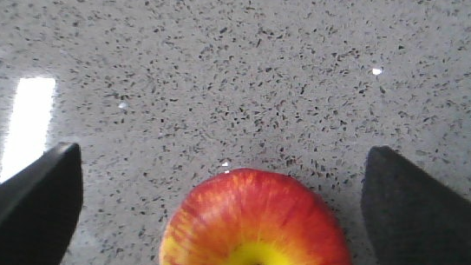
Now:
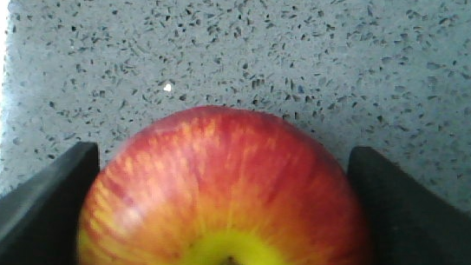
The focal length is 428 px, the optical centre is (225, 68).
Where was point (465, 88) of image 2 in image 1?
[446, 170]
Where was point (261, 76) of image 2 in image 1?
[293, 157]
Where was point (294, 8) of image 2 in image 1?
[316, 108]
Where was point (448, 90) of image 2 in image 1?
[433, 171]
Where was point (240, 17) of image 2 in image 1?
[278, 114]
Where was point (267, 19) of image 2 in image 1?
[297, 116]
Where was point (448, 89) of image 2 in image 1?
[432, 171]
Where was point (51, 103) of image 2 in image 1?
[145, 174]
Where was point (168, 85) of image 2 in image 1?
[226, 162]
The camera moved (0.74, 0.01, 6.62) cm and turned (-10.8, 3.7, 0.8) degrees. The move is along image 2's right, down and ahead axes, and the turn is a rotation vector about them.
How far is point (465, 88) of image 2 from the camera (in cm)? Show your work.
Same point in image 1: (446, 170)
Lens distortion: small
Without the rotation = (446, 170) rotated by (10.8, -3.7, -0.8) degrees = (408, 83)
Disparity in x = 408 - 465 = -57 px
Pixels from centre = 408 - 225 = 183 px
Depth = (focal length * move right - pixels from centre * move ahead) / disparity = (428 * 0.74 - 183 * 6.62) / (-57) = (316.72 - 1211.46) / (-57) = -894.74 / (-57) = 15.7 cm
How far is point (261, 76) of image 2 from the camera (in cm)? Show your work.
Same point in image 1: (293, 157)
Lens distortion: small
Without the rotation = (293, 157) rotated by (10.8, -3.7, -0.8) degrees = (264, 74)
Disparity in x = 264 - 261 = 3 px, too small to triangulate
Estimated depth ≈ 15.4 cm
